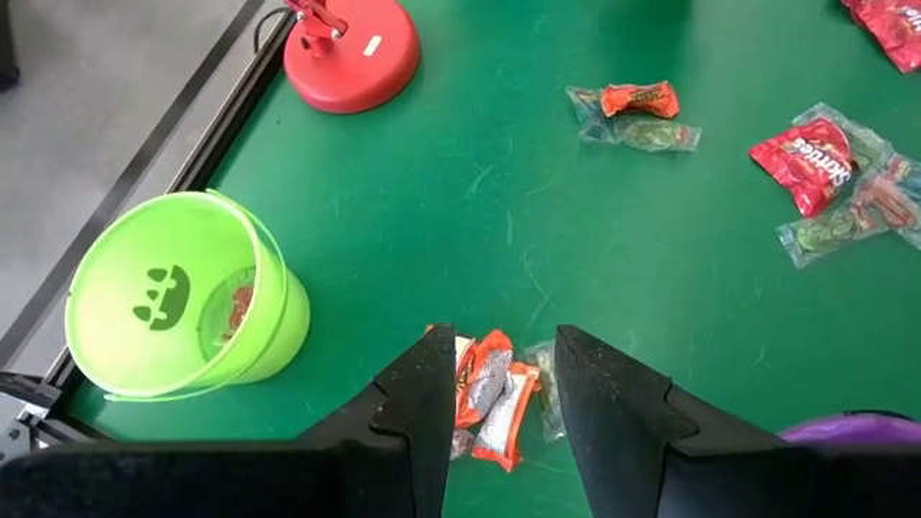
For the fingers to point straight at the orange-red candy packet located at [654, 98], how much horizontal and vertical travel is needed? Measure in metres. No need to be exact.
Right: 0.17 m, up: 0.05 m.

How far must I push the gripper forward so the fingertips line up with the orange-red candy packet located at [654, 98]? Measure in metres. No need to be exact.
0.37 m.

What is the distance between the camera and the red candy located at [803, 157]? Measure in metres. No need to be exact.
0.40 m.

In the wrist cam, what up/down offset separates the end effector's pointing axis from the orange candy wrapper located at [497, 438]? Measure in metres. No need to be exact.
Down: 0.19 m.

What distance along the pointing axis separates the jaws from the orange candy wrapper located at [497, 438]? Measure in metres. No need to be exact.
0.19 m.

